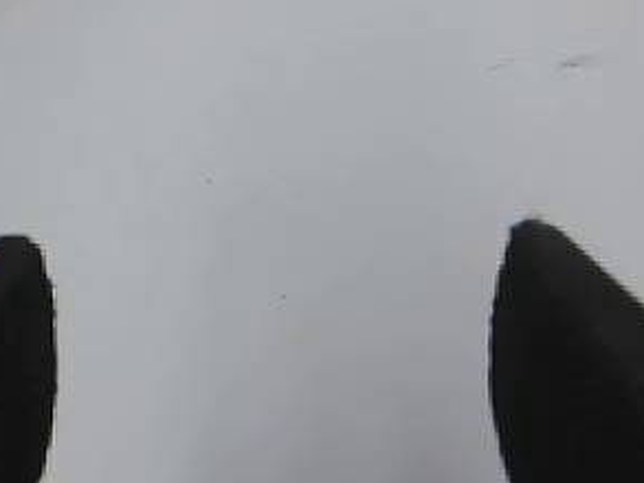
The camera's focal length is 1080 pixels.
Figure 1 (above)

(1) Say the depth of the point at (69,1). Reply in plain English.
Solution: Its depth is about 0.40 meters.
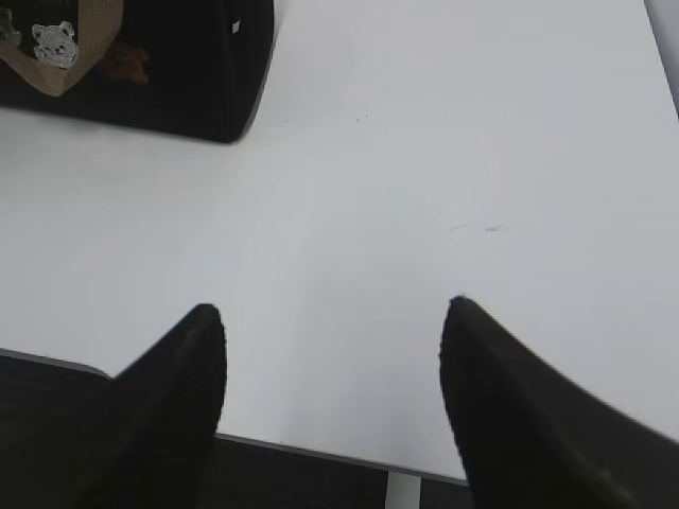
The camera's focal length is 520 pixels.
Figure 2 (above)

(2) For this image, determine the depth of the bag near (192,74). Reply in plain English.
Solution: Somewhere near 0.40 meters.
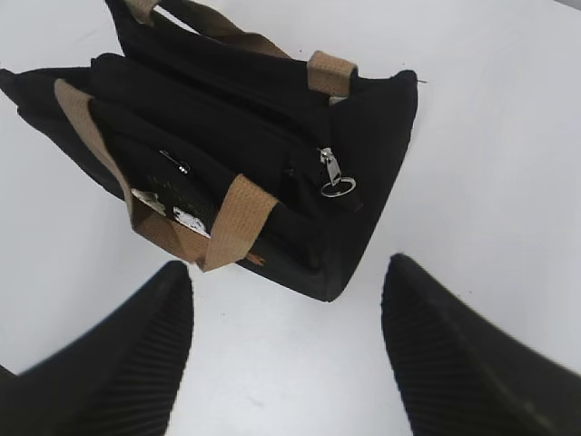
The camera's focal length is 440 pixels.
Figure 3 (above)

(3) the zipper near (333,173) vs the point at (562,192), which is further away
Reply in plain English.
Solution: That's the point at (562,192).
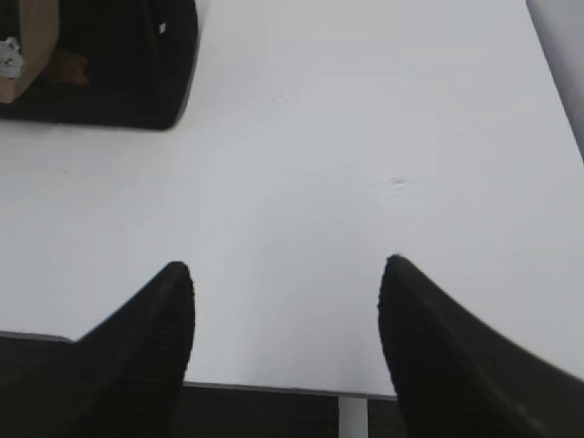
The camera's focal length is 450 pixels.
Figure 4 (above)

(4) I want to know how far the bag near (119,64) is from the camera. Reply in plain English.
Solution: 0.39 meters, roughly.
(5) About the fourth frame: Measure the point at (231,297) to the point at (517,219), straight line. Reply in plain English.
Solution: About 0.25 meters apart.
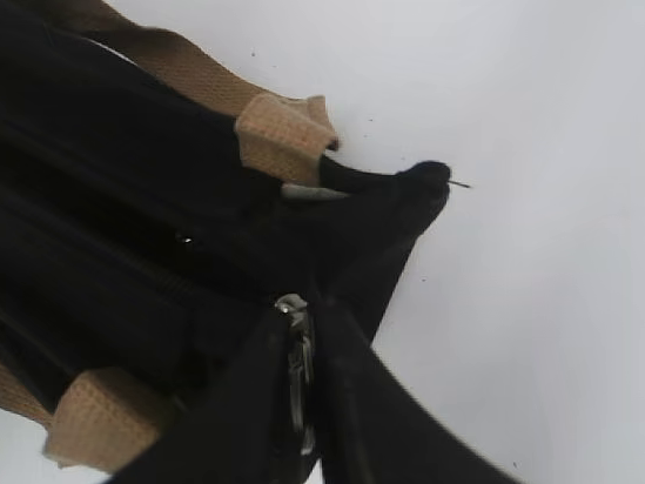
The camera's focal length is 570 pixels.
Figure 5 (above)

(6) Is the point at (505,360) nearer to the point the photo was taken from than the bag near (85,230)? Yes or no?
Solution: No.
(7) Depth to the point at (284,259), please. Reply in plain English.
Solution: Somewhere near 0.15 meters.
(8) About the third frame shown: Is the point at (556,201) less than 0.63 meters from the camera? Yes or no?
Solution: Yes.
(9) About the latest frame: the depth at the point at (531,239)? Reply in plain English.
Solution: About 0.34 meters from the camera.
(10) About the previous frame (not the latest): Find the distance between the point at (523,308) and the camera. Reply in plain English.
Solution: I'd estimate 0.35 meters.
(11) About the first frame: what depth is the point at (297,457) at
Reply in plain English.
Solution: That's 0.34 meters.
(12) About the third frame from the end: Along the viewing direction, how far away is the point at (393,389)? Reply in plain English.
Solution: Close to 0.39 meters.
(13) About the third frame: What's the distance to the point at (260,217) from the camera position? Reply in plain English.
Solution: It's about 0.24 meters away.
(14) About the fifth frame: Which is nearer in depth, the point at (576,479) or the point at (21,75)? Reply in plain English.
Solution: Should be the point at (21,75).
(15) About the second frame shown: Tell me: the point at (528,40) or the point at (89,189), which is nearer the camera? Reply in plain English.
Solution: The point at (89,189) is the nearer one.
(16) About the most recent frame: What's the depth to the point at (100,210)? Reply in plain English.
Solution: 0.16 meters, roughly.
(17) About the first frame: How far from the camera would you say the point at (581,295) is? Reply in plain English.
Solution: Looks like 0.10 meters.
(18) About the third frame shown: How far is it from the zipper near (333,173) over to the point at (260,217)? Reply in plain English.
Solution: Straight line: 0.05 meters.
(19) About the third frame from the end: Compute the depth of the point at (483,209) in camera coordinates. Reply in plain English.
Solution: The depth is 0.40 meters.
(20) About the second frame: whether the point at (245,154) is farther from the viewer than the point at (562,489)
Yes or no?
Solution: Yes.
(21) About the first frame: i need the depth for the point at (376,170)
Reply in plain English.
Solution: The camera is 0.38 meters from the point at (376,170).
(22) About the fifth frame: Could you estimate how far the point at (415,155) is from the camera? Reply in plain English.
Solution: I'd estimate 0.34 meters.
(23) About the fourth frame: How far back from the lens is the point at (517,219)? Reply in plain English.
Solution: It's 0.39 meters away.
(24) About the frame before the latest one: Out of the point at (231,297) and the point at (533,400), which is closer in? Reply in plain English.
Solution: The point at (533,400), it seems.
